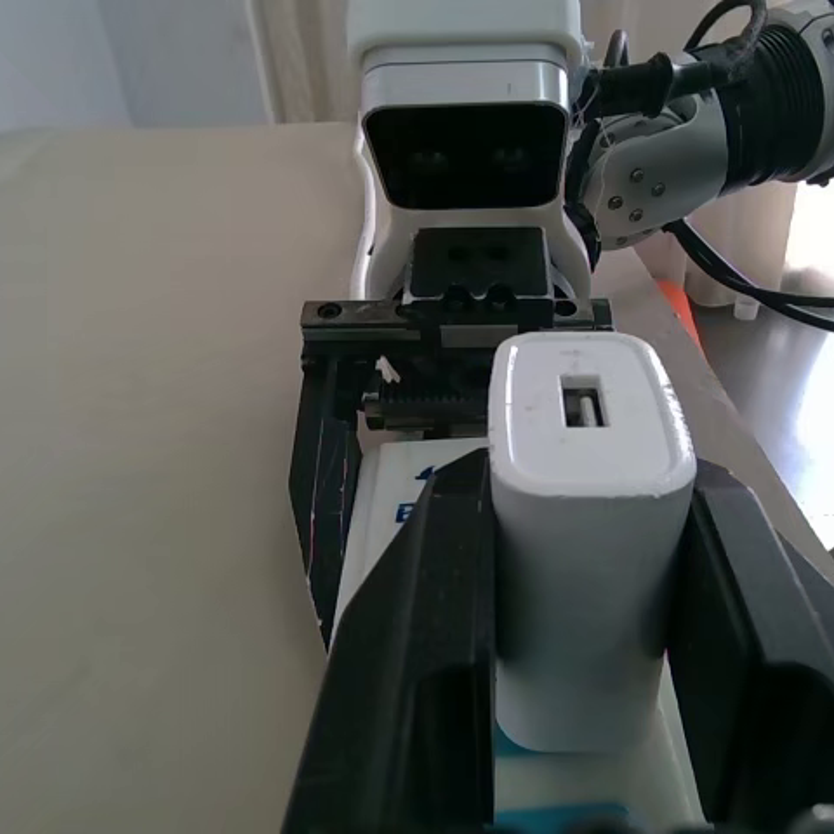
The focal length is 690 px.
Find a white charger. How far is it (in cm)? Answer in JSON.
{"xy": [588, 556], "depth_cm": 7.5}
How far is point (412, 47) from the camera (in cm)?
12.5
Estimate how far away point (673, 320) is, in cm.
27.1
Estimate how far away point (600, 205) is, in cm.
27.1
